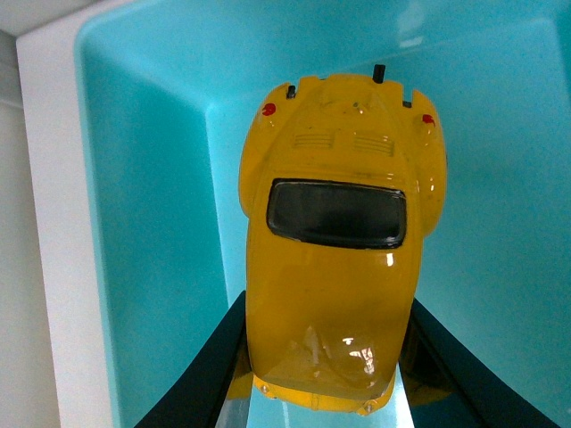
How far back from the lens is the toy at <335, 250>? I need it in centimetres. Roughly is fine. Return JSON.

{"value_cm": 7}

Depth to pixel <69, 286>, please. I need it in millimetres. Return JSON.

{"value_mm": 292}

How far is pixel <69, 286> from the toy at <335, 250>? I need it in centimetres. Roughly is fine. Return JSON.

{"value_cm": 30}

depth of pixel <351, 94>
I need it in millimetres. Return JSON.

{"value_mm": 75}

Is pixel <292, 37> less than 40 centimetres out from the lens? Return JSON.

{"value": true}

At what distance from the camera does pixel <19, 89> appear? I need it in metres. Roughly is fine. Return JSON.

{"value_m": 0.32}

